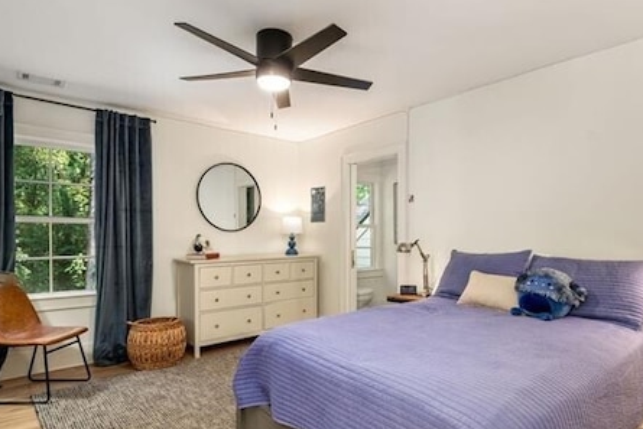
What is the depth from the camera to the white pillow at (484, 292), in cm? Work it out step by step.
Opposite edges: (460, 295), (517, 304)
Physical size across the view: about 37.7 cm
Size in the image = sqrt((517 - 460)^2 + (304 - 295)^2) = 58 px
Focal length: about 400 px
Depth = focal length * physical size / size in the image = 400 * 37.7 / 58 = 260.0 cm
